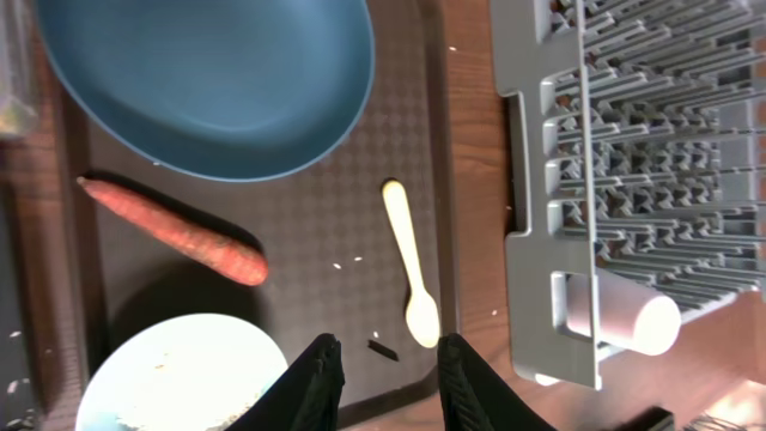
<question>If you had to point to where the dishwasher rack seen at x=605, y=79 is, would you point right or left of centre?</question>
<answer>right</answer>
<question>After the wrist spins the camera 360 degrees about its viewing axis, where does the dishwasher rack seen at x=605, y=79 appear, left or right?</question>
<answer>right</answer>
